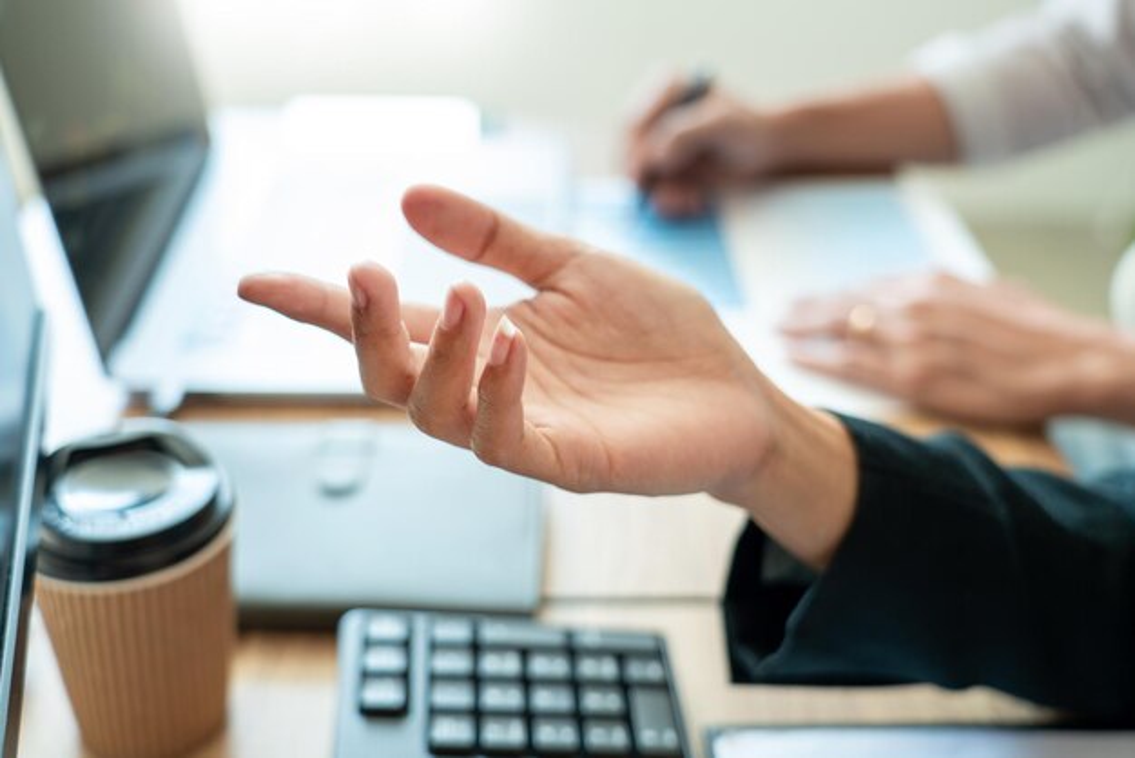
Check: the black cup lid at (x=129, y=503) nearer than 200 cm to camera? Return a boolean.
True
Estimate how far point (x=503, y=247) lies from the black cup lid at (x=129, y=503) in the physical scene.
19.5 cm.
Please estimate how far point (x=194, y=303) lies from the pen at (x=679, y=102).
45.7 cm.
